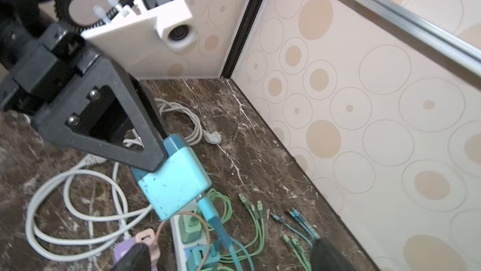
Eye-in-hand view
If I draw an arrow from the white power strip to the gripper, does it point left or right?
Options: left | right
right
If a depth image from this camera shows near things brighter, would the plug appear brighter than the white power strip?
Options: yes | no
yes
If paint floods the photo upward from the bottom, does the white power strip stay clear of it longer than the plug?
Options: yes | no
no
